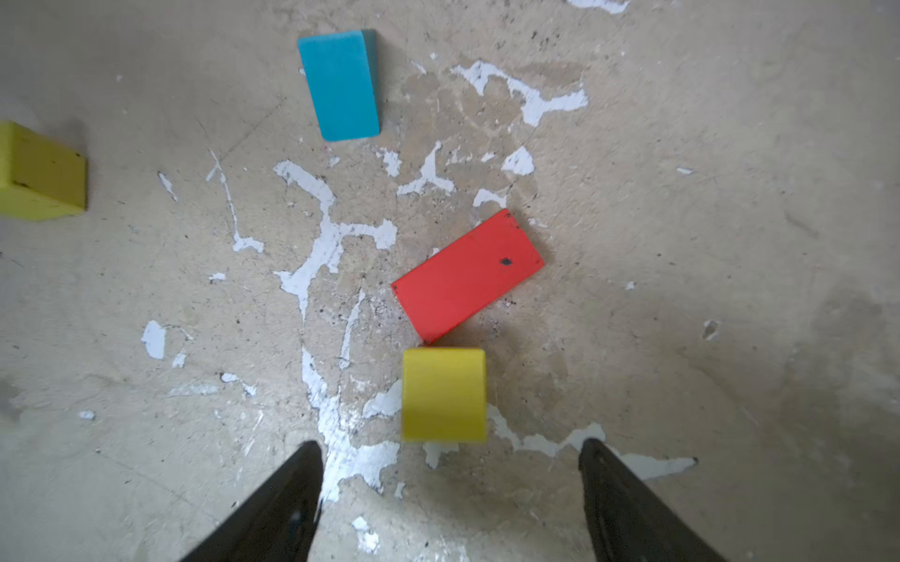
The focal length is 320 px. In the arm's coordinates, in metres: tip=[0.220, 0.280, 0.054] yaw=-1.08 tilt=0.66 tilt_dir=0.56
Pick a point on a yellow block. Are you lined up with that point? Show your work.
Yellow block: pixel (444, 394)
Going straight down, the gripper lands at: (448, 441)
Error right in the image ≈ -0.001 m
Error up in the image ≈ 0.015 m
Image right, in the arm's axes = (cos(yaw), sin(yaw)) = (cos(-1.08), sin(-1.08)) = (0.471, -0.882)
Image up, in the arm's axes = (-sin(yaw), cos(yaw)) = (0.882, 0.471)
Move = error right × image right + error up × image up = -0.001 × (0.471, -0.882) + 0.015 × (0.882, 0.471) = (0.013, 0.008) m
New position = tip + move = (0.220, 0.280) + (0.013, 0.008) = (0.233, 0.288) m
Length of the move = √(0.013² + 0.008²) = 0.015 m
Lined up (within 0.02 m)? 0.015 < 0.02, so yes
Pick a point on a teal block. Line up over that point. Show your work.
Teal block: pixel (341, 85)
Going straight down, the gripper lands at: (448, 441)
Error right in the image ≈ -0.049 m
Error up in the image ≈ 0.143 m
Image right, in the arm's axes = (cos(yaw), sin(yaw)) = (cos(-1.08), sin(-1.08)) = (0.471, -0.882)
Image up, in the arm's axes = (-sin(yaw), cos(yaw)) = (0.882, 0.471)
Move = error right × image right + error up × image up = -0.049 × (0.471, -0.882) + 0.143 × (0.882, 0.471) = (0.103, 0.111) m
New position = tip + move = (0.220, 0.280) + (0.103, 0.111) = (0.323, 0.391) m
Length of the move = √(0.103² + 0.111²) = 0.151 m
Lined up to begin with (within 0.02 m)? 0.151 ≥ 0.02, so no
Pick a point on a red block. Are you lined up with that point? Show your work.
Red block: pixel (468, 275)
Going straight down, the gripper lands at: (448, 441)
Error right in the image ≈ 0.009 m
Error up in the image ≈ 0.059 m
Image right, in the arm's axes = (cos(yaw), sin(yaw)) = (cos(-1.08), sin(-1.08)) = (0.471, -0.882)
Image up, in the arm's axes = (-sin(yaw), cos(yaw)) = (0.882, 0.471)
Move = error right × image right + error up × image up = 0.009 × (0.471, -0.882) + 0.059 × (0.882, 0.471) = (0.056, 0.020) m
New position = tip + move = (0.220, 0.280) + (0.056, 0.020) = (0.276, 0.300) m
Length of the move = √(0.056² + 0.020²) = 0.059 m
Lined up (within 0.02 m)? 0.059 ≥ 0.02, so no
